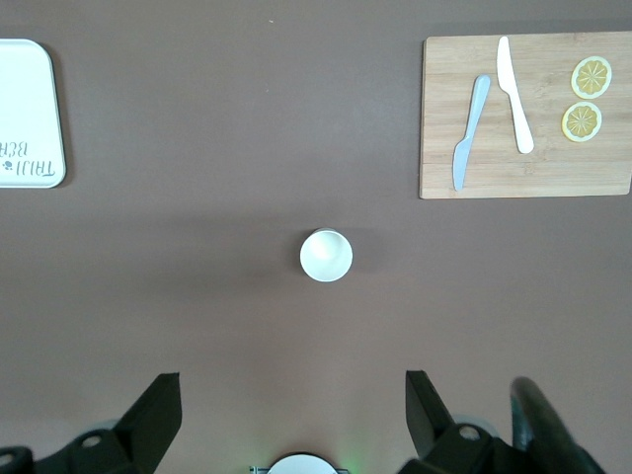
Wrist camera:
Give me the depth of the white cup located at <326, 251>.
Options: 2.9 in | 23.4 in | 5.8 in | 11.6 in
23.4 in
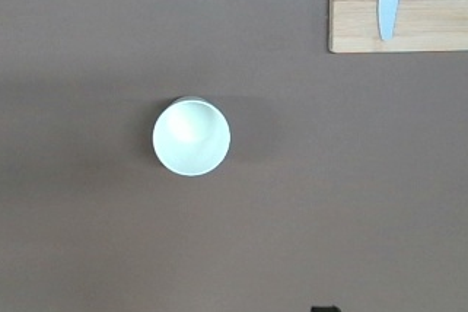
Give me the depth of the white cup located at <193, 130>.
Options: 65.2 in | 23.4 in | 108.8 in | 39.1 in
23.4 in
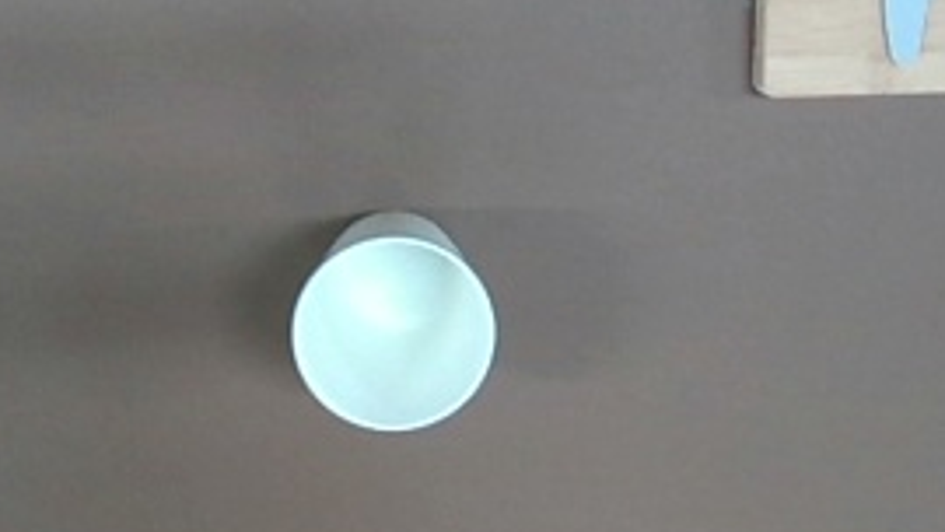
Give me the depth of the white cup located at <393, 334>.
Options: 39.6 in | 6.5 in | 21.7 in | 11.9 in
21.7 in
